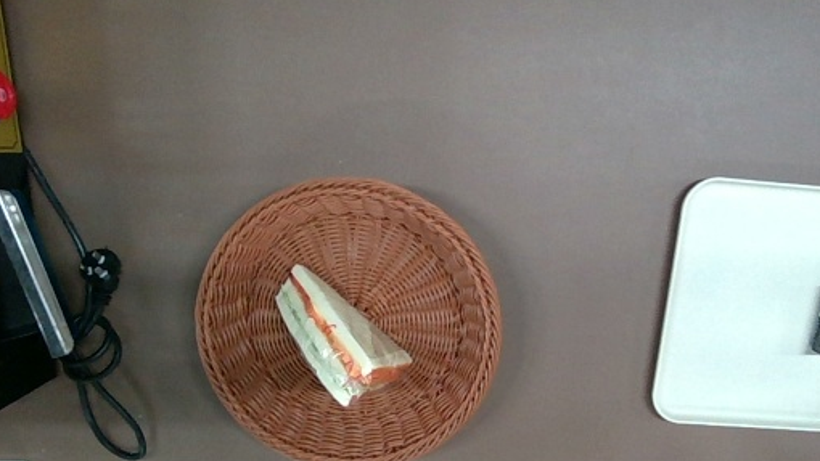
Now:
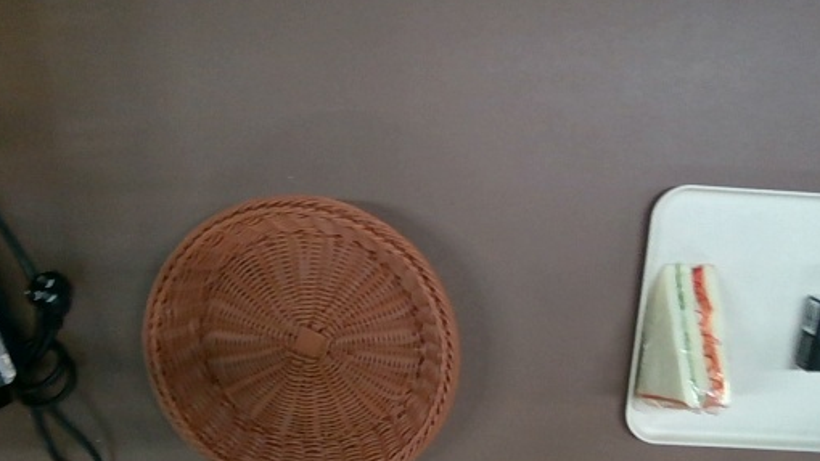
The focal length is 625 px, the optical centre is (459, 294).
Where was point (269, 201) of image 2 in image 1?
[325, 182]
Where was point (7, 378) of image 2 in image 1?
[66, 348]
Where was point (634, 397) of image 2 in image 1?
[660, 379]
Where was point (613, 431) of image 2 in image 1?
[639, 411]
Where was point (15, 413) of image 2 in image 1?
[61, 387]
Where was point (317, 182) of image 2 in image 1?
[366, 166]
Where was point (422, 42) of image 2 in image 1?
[471, 36]
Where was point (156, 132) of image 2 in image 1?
[212, 115]
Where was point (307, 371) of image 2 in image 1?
hidden
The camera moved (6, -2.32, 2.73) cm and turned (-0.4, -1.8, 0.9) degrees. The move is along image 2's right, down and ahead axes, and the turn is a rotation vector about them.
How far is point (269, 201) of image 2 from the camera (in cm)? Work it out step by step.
Same point in image 1: (325, 182)
Lens distortion: small
Without the rotation = (325, 182) rotated by (0.4, 1.8, -0.9) degrees = (343, 180)
Disparity in x = 343 - 269 = 74 px
Pixels from centre = 343 - 459 = -116 px
Depth = (focal length · move right - pixels from centre · move ahead) / disparity = (625 · 6 - (-116) · 2.73) / 74 = (3750 - (-316.68)) / 74 = 4066.68 / 74 = 55.0 cm
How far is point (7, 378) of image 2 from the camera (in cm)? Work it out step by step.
Same point in image 1: (66, 348)
Lens distortion: small
Without the rotation = (66, 348) rotated by (0.4, 1.8, -0.9) degrees = (94, 349)
Disparity in x = 94 - 7 = 87 px
Pixels from centre = 94 - 459 = -365 px
Depth = (focal length · move right - pixels from centre · move ahead) / disparity = (625 · 6 - (-365) · 2.73) / 87 = (3750 - (-996.45)) / 87 = 4746.45 / 87 = 54.6 cm
